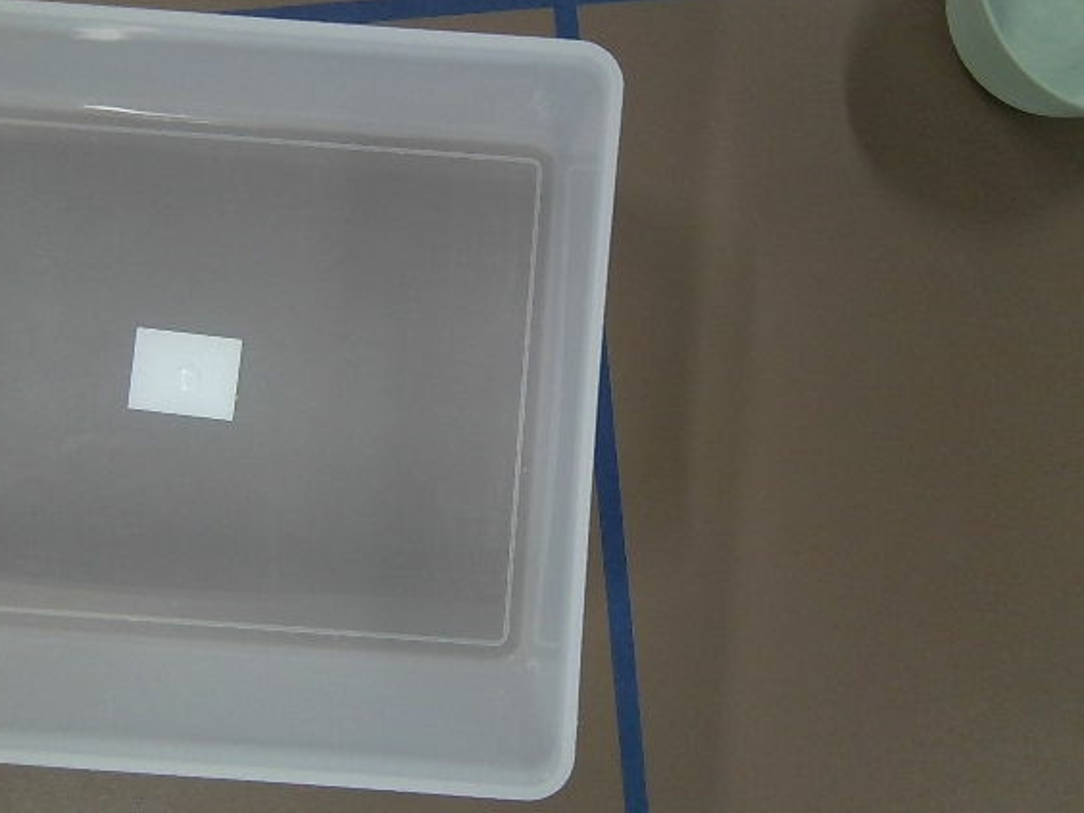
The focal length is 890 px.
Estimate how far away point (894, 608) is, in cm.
38.0
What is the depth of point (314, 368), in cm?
37.7
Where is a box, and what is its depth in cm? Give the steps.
Location: (577, 371)
Edge pixels: (186, 775), (240, 18)
Span in the image = sqrt((240 - 186)^2 + (775 - 18)^2) = 759 px
True span: about 24.1 cm
Depth = focal length * true span / span in the image = 890 * 24.1 / 759 = 28.3 cm
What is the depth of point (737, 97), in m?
0.380
